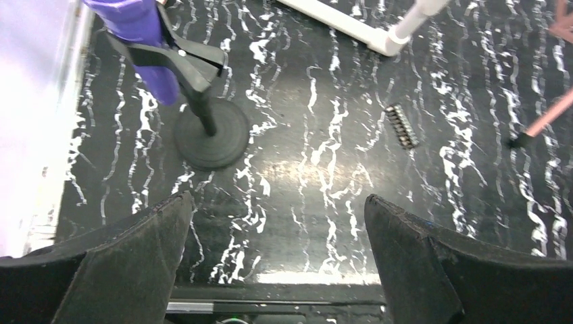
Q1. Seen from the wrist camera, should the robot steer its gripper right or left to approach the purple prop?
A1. Left.

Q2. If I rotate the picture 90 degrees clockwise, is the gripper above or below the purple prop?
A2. Below.

